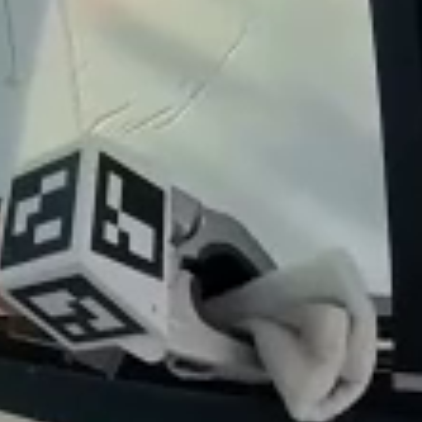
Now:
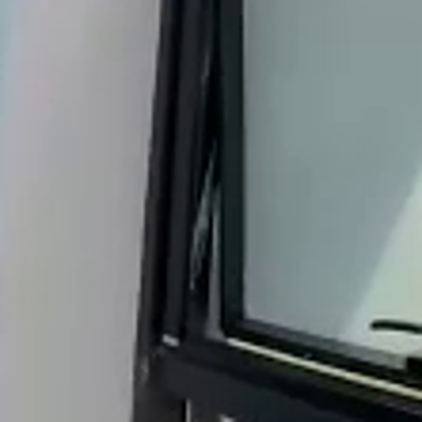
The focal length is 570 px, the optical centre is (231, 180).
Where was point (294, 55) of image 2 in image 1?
out of view
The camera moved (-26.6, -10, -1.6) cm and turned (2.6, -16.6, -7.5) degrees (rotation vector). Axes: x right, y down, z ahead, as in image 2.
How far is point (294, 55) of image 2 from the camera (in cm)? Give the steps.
Same point in image 1: out of view, so can't triangulate
Depth ~ 83.2 cm
